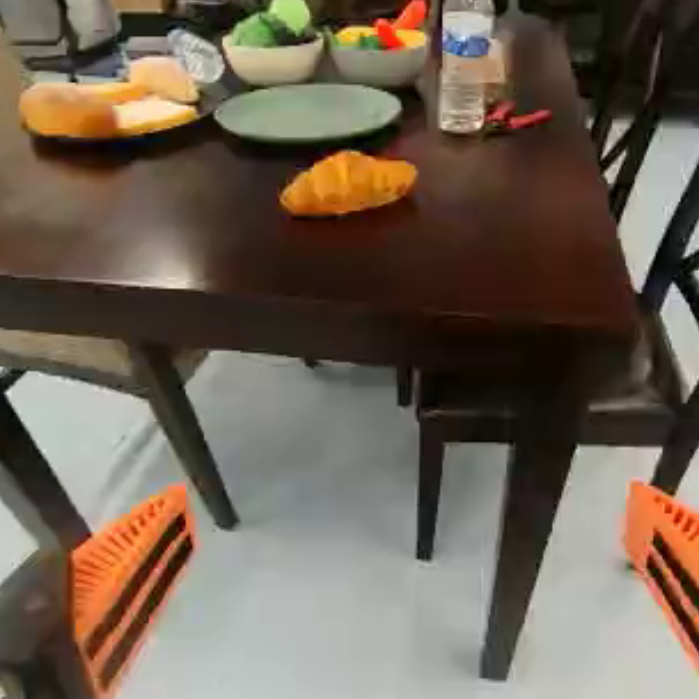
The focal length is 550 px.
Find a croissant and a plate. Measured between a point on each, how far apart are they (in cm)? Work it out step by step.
Croissant: pixel (347, 184), depth ≈ 52.2 cm
Plate: pixel (308, 113), depth ≈ 77.1 cm
Offset across the image ≈ 21.2 cm
Depth offset = 77.1 − 52.2 = 24.9 cm
Distance = √(offset across the image² + depth offset²) = √(21.2² + 24.9²) = 32.7 cm
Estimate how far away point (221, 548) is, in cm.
104.7
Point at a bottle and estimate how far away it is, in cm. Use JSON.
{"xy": [466, 44], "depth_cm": 64.9}
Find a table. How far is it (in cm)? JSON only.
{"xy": [90, 228], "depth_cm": 51.4}
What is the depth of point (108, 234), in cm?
50.3
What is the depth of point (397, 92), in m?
0.878
